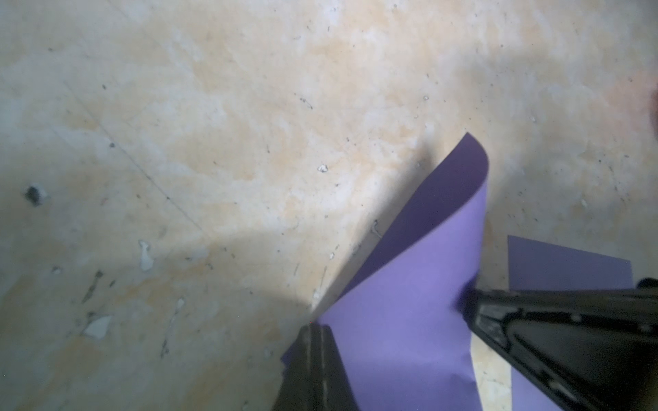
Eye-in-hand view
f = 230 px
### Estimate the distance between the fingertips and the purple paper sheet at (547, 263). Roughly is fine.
About 5 in.

